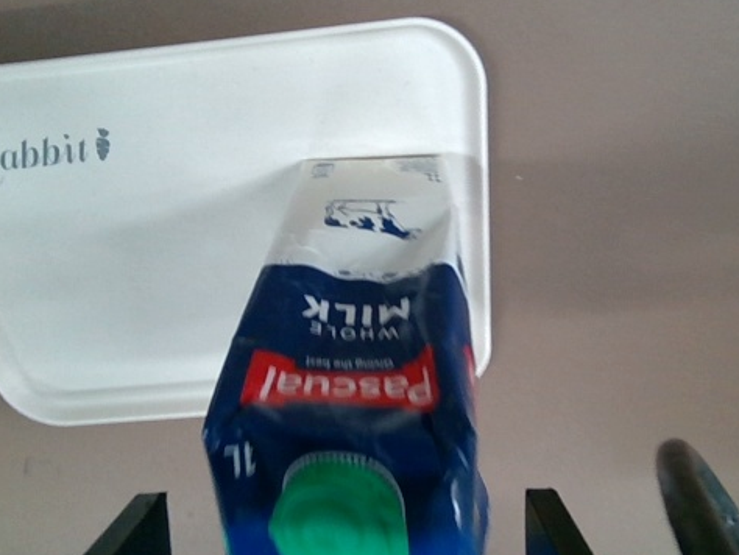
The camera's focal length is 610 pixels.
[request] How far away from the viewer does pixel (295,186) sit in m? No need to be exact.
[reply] 0.32
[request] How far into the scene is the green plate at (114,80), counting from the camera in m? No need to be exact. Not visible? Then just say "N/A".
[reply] N/A
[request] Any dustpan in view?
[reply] no
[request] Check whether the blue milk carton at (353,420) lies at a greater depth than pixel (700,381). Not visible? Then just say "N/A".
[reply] no
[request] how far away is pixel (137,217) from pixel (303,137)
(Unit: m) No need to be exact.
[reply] 0.10
